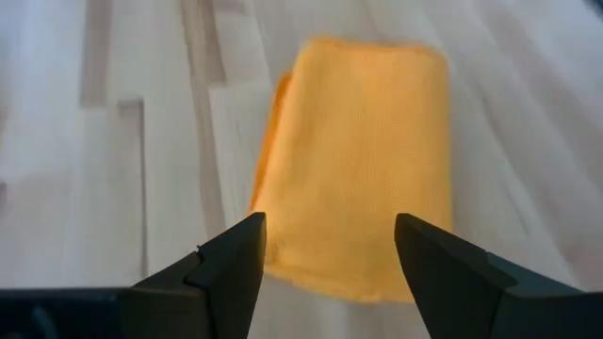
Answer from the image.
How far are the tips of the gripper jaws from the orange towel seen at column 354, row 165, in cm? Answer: ~5.2 cm
